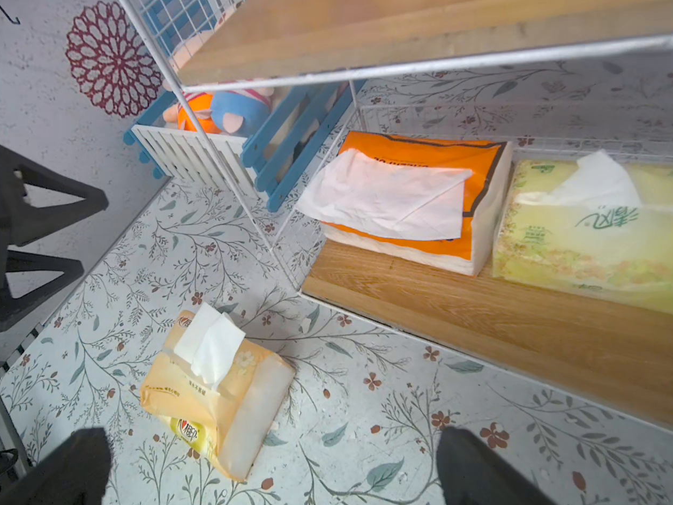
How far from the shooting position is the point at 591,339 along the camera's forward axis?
30.1 centimetres

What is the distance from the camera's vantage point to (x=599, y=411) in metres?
0.289

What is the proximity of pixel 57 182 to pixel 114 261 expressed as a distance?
0.339m

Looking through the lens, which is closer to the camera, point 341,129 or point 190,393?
point 190,393

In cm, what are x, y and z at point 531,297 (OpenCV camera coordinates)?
(15.4, 3.4, 32.8)

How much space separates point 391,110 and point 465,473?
518 mm

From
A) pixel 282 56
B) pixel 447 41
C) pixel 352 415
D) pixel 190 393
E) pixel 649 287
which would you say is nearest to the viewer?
pixel 447 41

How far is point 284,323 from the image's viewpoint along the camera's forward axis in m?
0.387

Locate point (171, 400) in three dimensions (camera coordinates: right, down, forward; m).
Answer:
(-0.151, 0.126, 0.307)

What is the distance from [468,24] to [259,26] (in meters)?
0.124

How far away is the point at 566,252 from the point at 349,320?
181 millimetres

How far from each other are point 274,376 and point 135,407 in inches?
7.28

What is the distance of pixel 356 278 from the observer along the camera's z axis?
379 mm

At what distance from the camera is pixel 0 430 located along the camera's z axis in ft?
1.310

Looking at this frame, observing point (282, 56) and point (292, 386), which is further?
point (292, 386)

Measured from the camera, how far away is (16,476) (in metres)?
0.355

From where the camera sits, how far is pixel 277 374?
0.328 meters

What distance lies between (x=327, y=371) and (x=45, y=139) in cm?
55.8

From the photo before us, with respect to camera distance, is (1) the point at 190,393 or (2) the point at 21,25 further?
(2) the point at 21,25

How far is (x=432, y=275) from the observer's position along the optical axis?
361 mm

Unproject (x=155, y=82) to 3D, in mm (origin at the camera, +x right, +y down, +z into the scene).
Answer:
(-350, -307, 638)

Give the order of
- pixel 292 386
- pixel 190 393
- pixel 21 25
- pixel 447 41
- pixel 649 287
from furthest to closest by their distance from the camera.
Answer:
pixel 21 25 → pixel 292 386 → pixel 190 393 → pixel 649 287 → pixel 447 41

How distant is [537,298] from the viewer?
0.327 m
